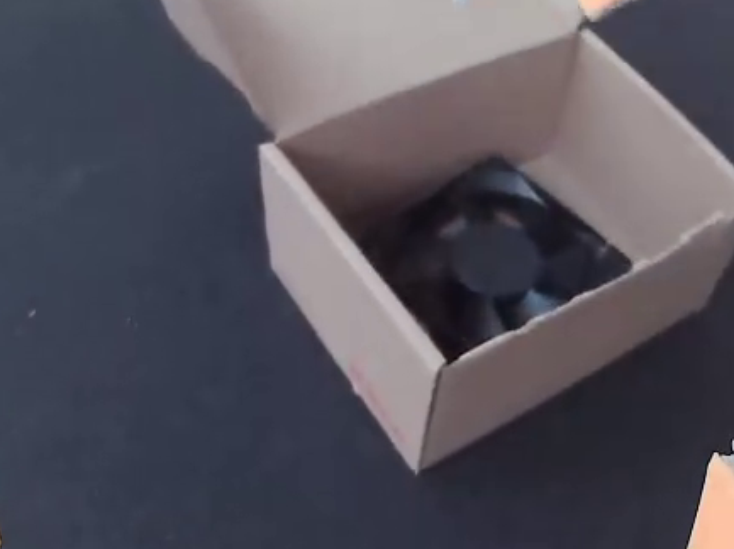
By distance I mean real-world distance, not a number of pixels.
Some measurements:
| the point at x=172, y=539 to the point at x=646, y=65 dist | 40.7 centimeters |
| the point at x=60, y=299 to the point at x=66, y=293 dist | 0.4 centimeters |
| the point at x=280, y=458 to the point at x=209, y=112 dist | 21.8 centimeters |
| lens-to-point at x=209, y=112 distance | 51.6 centimeters |
